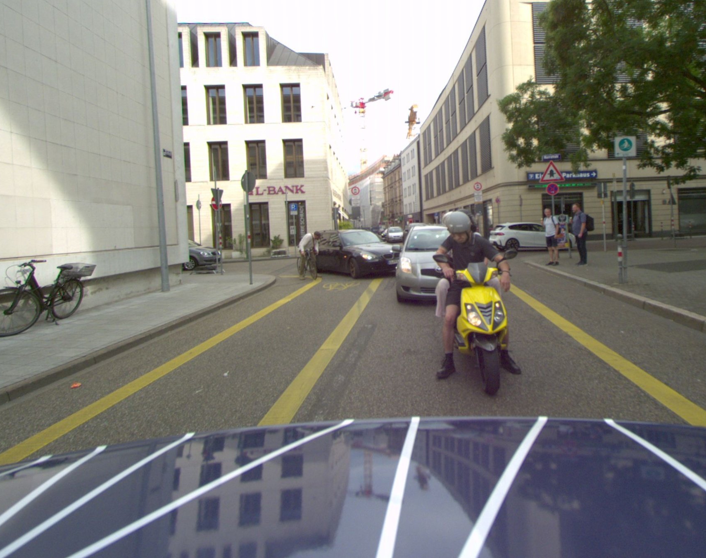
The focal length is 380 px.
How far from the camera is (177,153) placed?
449 inches

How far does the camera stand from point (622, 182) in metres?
22.7

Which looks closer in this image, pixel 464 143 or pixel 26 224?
pixel 26 224

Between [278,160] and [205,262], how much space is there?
380 inches

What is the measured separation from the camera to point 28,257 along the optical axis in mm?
7252

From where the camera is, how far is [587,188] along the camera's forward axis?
75.7ft

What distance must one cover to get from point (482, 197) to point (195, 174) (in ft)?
63.0

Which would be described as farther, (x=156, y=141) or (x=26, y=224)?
(x=156, y=141)

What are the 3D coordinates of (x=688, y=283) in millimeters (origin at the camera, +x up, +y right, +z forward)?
(-152, 7088, 6921)

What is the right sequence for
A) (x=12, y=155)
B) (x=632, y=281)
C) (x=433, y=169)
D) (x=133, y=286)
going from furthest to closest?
(x=433, y=169) > (x=133, y=286) > (x=632, y=281) > (x=12, y=155)

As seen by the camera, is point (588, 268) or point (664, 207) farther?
point (664, 207)

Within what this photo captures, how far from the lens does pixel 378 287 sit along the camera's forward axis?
33.2 ft

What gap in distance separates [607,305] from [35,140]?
1074 centimetres

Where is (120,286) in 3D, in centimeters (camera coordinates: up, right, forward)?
(-7, -505, 957)

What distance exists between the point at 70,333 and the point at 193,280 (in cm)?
721

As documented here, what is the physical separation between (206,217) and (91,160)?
18.1 m

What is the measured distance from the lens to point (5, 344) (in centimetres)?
654

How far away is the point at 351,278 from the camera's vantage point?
37.8ft

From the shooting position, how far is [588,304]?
22.4ft

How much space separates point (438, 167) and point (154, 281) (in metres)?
45.1

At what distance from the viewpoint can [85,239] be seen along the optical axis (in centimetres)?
837

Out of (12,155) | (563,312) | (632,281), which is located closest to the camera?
(563,312)

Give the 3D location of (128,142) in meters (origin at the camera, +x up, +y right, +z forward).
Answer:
(3.24, -5.10, 9.46)
